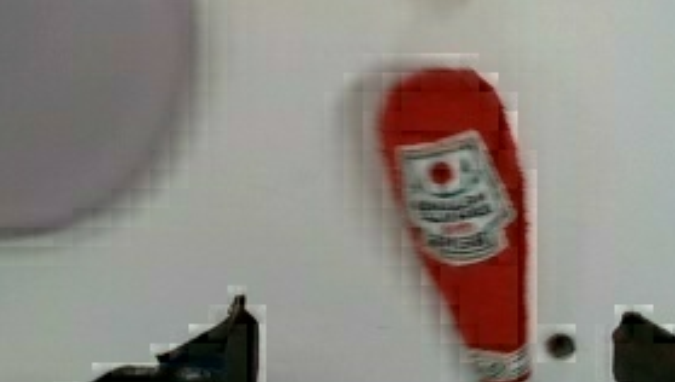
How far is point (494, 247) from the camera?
0.366 meters

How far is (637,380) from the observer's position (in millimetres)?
159

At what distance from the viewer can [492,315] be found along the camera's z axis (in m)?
0.371

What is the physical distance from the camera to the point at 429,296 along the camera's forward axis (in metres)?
0.409

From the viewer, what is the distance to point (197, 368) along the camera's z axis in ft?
0.402

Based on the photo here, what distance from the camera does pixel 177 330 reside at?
401 millimetres
